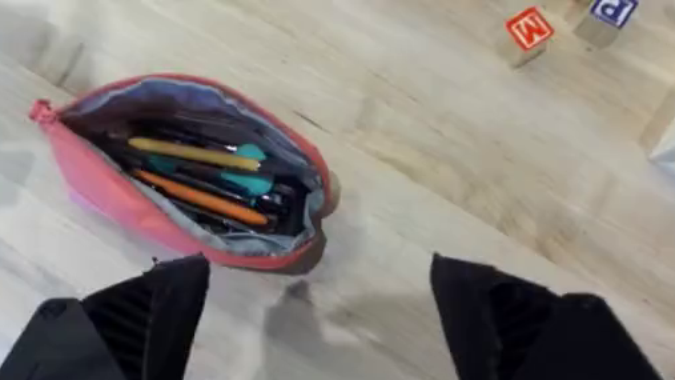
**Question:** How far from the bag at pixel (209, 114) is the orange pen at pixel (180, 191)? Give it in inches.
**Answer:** Just about 2.5 in.

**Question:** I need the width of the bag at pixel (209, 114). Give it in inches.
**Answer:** Roughly 4.5 in.

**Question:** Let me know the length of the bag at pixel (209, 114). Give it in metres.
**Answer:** 0.199 m.

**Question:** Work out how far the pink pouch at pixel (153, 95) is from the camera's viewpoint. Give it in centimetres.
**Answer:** Looks like 33.6 cm.

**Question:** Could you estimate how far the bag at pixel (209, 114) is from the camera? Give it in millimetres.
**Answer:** About 359 mm.

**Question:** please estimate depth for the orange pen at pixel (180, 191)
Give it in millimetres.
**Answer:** Its depth is about 379 mm.

